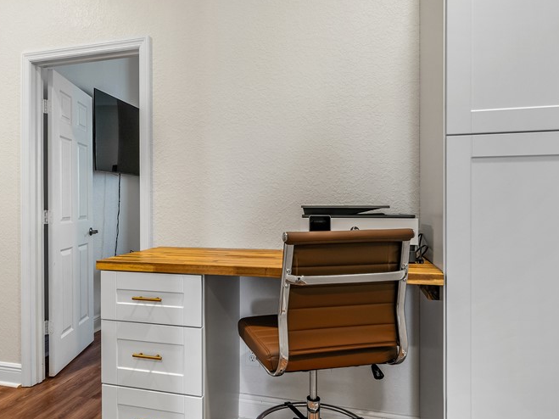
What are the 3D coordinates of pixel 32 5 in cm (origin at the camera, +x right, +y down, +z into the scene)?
(-153, -127, 257)

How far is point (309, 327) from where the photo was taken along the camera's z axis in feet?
5.08

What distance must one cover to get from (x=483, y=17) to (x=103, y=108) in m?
2.91

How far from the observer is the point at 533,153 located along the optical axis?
1627 mm

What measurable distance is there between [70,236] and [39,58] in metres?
1.21

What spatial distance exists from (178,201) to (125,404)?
1052mm

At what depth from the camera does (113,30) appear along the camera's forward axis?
8.07 feet

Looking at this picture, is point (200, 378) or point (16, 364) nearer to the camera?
point (200, 378)

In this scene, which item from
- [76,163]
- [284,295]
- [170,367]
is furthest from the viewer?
[76,163]

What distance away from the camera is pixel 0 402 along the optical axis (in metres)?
2.36

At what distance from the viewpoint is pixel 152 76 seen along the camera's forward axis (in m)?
2.42

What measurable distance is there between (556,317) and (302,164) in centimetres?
119

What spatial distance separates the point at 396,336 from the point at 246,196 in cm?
103

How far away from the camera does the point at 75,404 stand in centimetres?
239

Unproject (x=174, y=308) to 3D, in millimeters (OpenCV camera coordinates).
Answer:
(-425, 395, 1751)

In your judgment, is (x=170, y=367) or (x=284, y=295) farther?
(x=170, y=367)

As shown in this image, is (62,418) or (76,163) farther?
(76,163)

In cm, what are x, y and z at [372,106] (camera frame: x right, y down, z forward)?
(44, -50, 223)

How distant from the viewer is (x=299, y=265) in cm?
146

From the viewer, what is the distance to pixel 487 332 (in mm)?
1651

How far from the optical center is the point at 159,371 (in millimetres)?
1758

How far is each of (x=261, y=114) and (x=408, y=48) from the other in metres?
0.75

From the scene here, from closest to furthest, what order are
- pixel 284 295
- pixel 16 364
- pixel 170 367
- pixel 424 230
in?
pixel 284 295 < pixel 170 367 < pixel 424 230 < pixel 16 364
